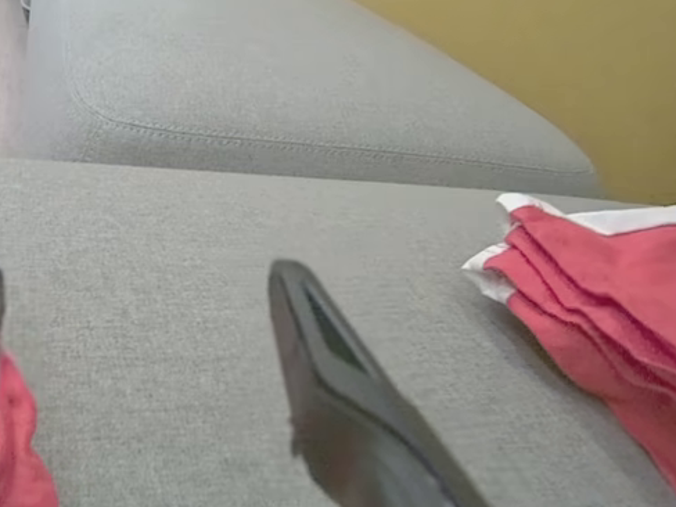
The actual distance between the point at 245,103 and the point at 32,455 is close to 47.7 centimetres.
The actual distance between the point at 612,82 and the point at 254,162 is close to 45.7 centimetres.
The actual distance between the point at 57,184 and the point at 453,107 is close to 48.7 centimetres.
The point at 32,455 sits 16.1 centimetres from the camera.
